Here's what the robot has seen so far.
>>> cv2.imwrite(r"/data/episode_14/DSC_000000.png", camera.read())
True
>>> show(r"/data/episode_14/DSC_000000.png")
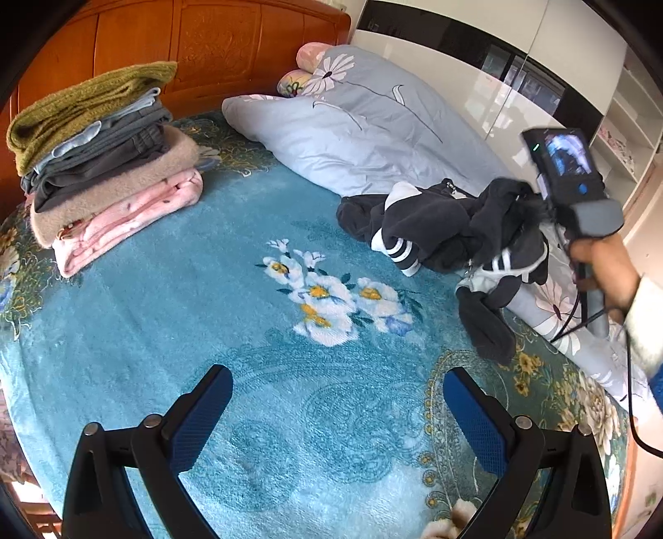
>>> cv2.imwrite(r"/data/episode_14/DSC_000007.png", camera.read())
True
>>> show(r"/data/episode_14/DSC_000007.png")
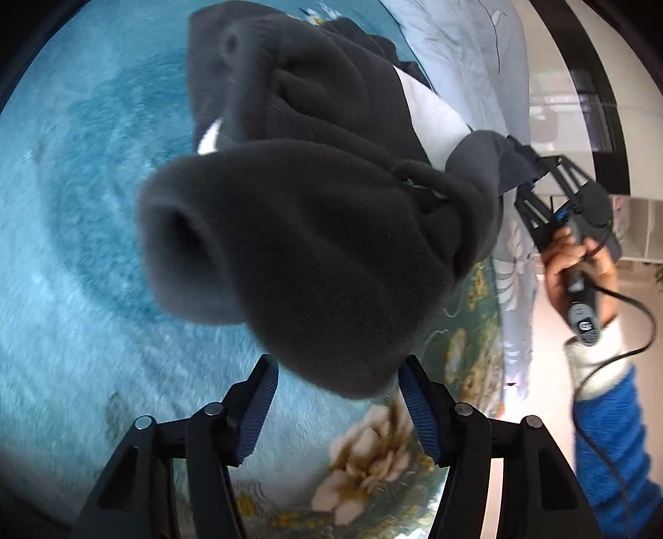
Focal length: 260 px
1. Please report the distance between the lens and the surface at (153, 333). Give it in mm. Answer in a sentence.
I'd estimate 104 millimetres.
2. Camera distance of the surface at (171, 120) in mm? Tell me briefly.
Approximately 97 millimetres.
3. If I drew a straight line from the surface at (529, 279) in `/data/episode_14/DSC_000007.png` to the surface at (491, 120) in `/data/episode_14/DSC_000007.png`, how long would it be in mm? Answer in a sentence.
They're about 468 millimetres apart.
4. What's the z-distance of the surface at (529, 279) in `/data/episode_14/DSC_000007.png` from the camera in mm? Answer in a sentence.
The surface at (529, 279) in `/data/episode_14/DSC_000007.png` sits about 605 millimetres away.
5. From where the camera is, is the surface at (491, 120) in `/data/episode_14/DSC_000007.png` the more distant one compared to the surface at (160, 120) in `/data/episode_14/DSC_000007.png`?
yes
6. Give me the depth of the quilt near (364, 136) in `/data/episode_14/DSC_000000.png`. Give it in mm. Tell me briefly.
Somewhere near 492 millimetres.
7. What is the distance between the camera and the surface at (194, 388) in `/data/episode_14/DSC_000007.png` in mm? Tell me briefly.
About 117 millimetres from the camera.
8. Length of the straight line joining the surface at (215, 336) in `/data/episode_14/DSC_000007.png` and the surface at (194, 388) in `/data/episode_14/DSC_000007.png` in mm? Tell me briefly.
About 32 millimetres.
